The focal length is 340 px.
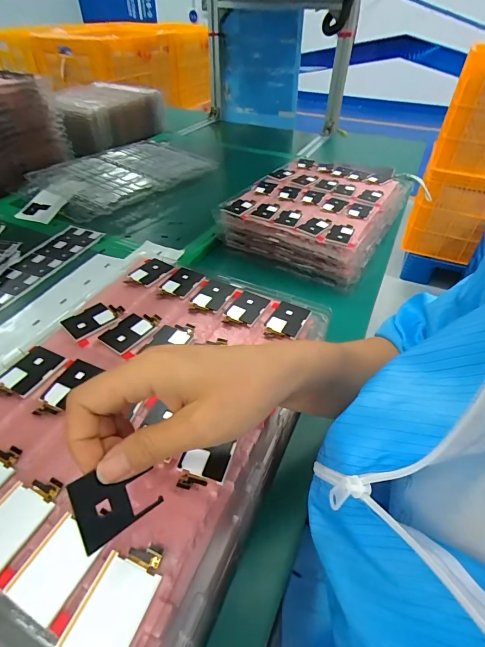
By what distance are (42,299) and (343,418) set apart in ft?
1.426

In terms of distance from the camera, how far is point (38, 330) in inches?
16.97

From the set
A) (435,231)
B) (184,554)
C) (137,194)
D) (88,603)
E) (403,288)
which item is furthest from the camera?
(403,288)

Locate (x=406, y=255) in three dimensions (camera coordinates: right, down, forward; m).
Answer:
(0.769, -0.316, 1.599)

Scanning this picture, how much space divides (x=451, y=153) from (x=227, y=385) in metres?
1.495

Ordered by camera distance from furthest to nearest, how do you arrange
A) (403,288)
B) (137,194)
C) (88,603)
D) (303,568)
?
1. (403,288)
2. (137,194)
3. (303,568)
4. (88,603)

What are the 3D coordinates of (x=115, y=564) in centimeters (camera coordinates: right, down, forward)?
(-7.4, 14.1, 20.0)

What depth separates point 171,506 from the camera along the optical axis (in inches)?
9.02

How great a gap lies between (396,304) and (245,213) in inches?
54.59

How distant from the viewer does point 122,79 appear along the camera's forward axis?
155.2 cm

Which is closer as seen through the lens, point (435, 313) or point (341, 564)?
point (341, 564)

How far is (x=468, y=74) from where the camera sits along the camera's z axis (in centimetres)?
110.0

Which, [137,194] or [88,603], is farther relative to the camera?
[137,194]

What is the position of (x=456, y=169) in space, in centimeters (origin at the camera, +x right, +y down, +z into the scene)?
(81.3, -58.2, 129.8)

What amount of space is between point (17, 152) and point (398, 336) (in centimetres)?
82.7

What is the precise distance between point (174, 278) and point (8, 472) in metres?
0.244

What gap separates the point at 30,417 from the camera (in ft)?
0.885

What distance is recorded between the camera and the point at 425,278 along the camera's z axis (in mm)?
1630

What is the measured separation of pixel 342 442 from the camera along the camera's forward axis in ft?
0.649

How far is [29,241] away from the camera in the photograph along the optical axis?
579 mm

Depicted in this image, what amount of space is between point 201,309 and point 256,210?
10.52 inches

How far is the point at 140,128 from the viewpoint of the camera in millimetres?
1033
